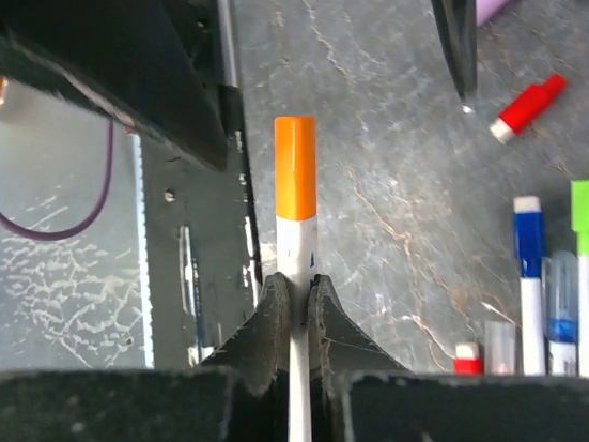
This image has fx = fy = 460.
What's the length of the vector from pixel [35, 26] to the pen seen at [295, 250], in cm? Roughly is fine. Around 8cm, point to point.
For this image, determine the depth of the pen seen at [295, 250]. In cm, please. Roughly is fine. That's 14cm.
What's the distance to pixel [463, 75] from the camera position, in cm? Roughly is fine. It's about 11cm away.
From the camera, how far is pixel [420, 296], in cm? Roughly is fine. I'd estimate 26cm.
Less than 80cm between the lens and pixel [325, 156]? Yes.
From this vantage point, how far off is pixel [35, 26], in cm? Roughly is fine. Roughly 10cm from the viewpoint.
